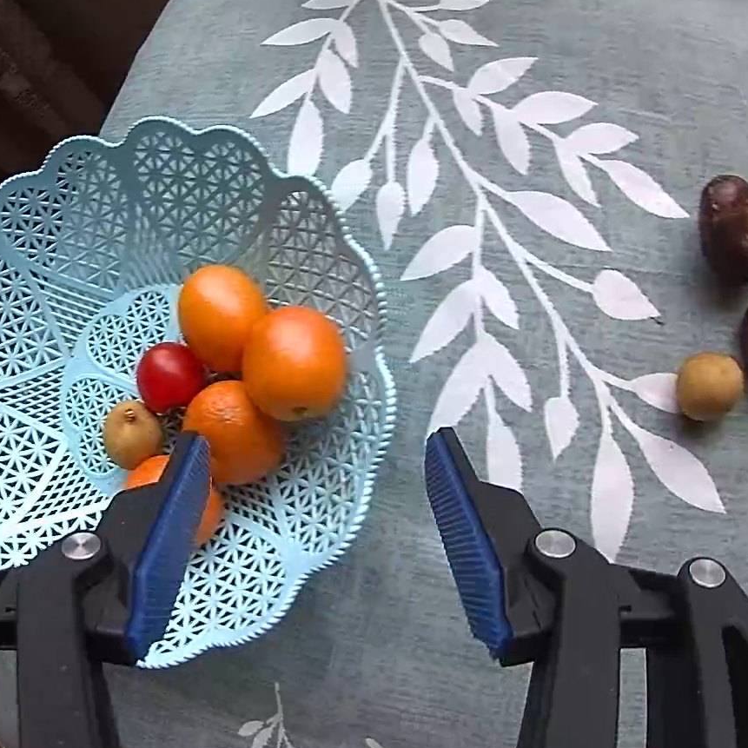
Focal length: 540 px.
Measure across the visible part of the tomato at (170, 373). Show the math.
Physical size ~ 2.9 cm
Opposite edges: (143, 401), (192, 352)
Size in the image = sqrt((192 - 143)**2 + (401 - 352)**2) = 69 px
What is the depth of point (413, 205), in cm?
22.3
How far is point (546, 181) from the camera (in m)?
0.21
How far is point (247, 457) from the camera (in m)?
0.19
